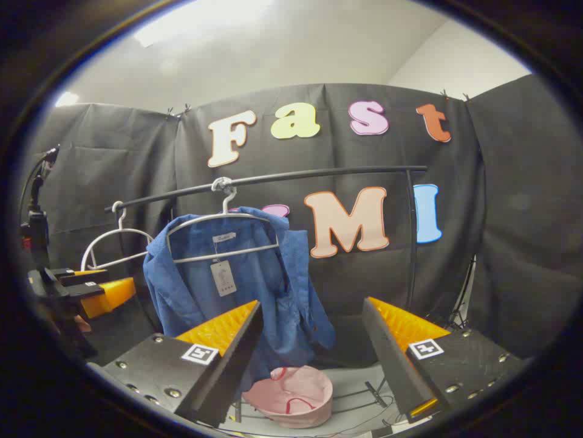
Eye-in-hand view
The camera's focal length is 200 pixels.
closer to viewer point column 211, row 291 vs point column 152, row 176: point column 211, row 291
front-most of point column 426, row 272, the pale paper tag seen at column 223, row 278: pale paper tag seen at column 223, row 278
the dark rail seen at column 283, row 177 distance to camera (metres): 0.43
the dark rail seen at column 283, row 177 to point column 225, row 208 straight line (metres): 0.15
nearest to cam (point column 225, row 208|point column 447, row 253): point column 225, row 208
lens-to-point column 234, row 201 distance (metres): 0.88
